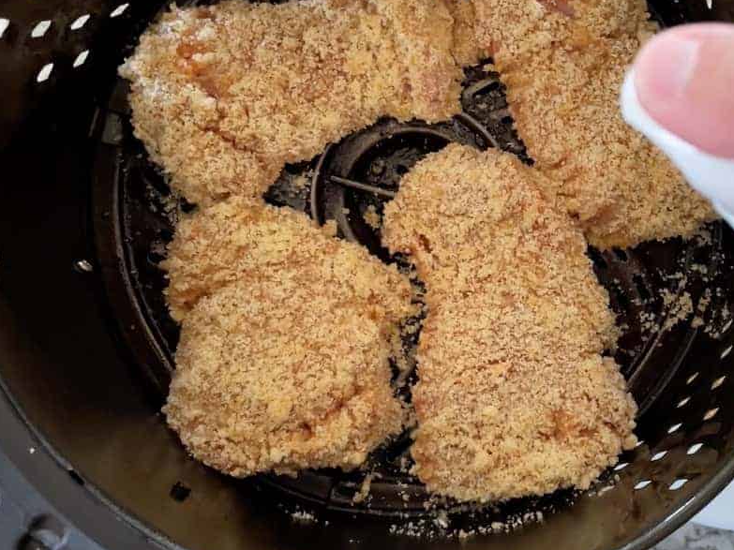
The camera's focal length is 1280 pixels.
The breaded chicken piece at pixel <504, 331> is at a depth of 17.3 inches.
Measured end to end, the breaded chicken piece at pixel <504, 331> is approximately 4.9 inches.
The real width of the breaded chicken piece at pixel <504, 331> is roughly 2.7 inches.
